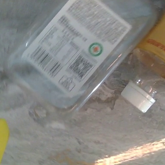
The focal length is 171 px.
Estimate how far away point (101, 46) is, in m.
0.156
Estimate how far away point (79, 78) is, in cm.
15.5
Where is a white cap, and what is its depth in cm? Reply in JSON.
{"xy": [138, 95], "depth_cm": 15.6}
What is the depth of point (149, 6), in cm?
16.0
